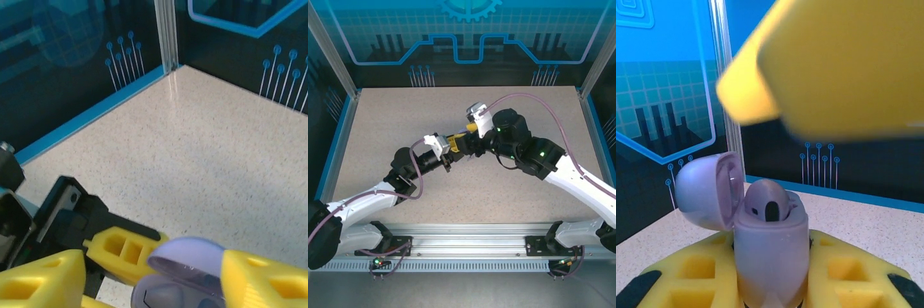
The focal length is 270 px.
lateral and vertical fingertip move to the case @ 165,306 = right by 0.5 cm, down by 3.0 cm
the lid @ 192,256 fingertip range = 2.3 cm
